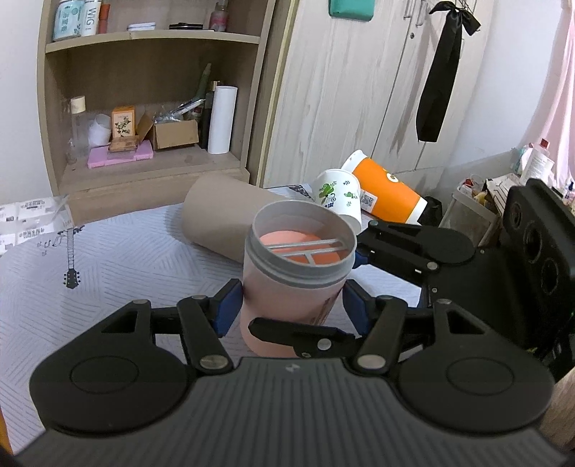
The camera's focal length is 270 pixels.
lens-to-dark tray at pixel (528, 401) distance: Dark tray not found
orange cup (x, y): (388, 194)
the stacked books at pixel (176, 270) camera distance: No stacked books in view
